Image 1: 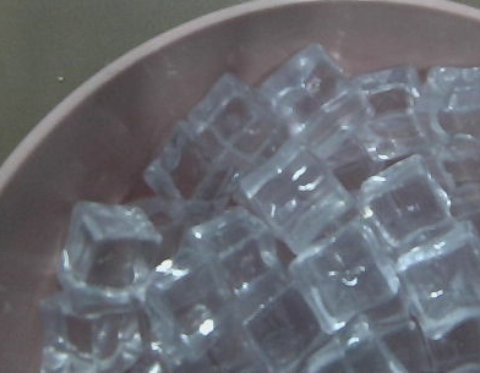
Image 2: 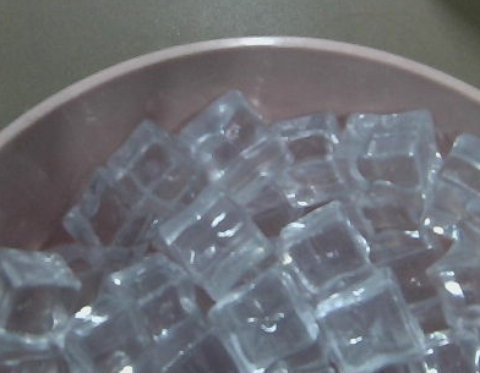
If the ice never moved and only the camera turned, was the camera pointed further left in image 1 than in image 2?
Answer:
yes
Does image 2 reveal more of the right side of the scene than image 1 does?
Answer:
yes
